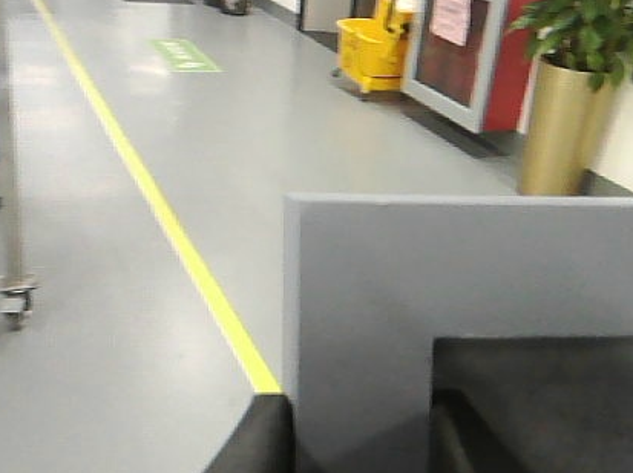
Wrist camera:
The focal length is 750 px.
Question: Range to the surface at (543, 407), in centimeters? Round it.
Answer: 13 cm

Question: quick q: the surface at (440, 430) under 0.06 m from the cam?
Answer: no

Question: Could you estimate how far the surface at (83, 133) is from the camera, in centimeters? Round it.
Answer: 324 cm

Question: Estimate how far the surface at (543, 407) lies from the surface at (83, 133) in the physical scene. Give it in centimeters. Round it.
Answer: 330 cm

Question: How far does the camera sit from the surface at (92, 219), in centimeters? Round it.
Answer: 251 cm

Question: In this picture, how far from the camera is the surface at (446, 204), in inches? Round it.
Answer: 4 in

